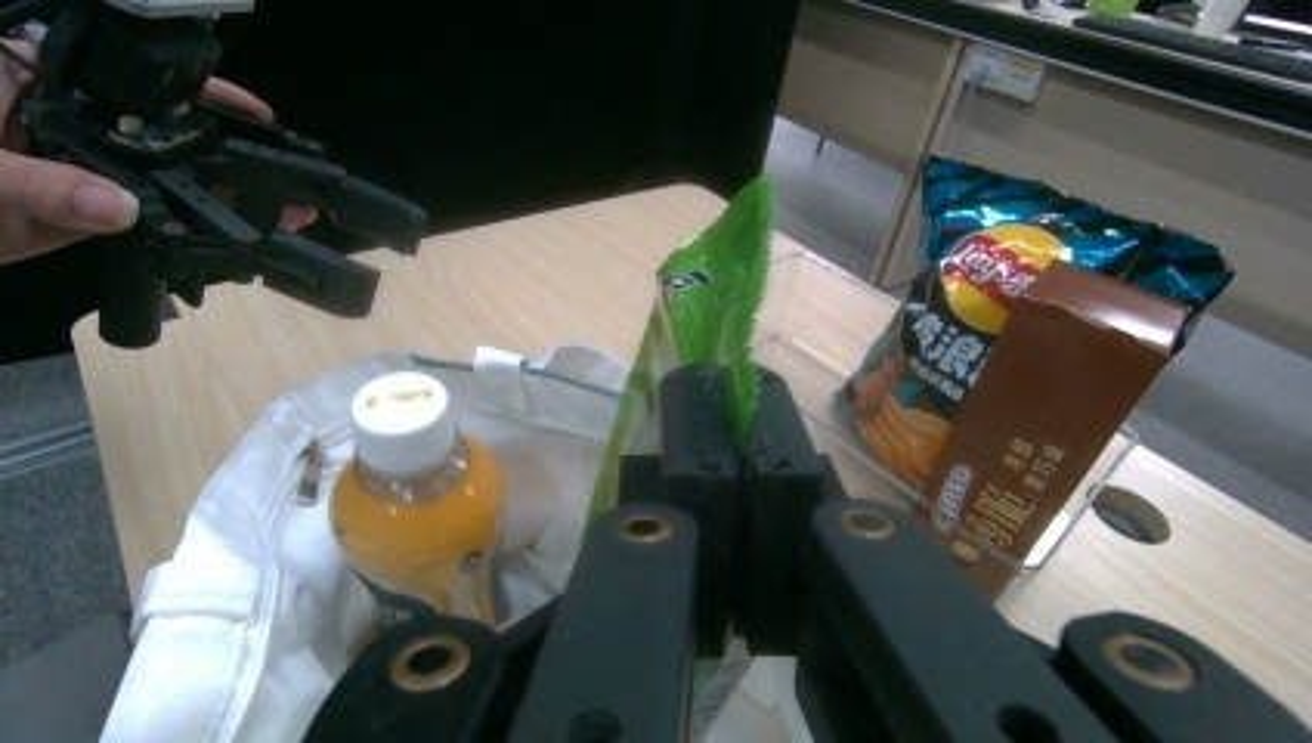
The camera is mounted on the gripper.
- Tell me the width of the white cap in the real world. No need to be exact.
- 1 in
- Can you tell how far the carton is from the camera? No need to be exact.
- 10 in
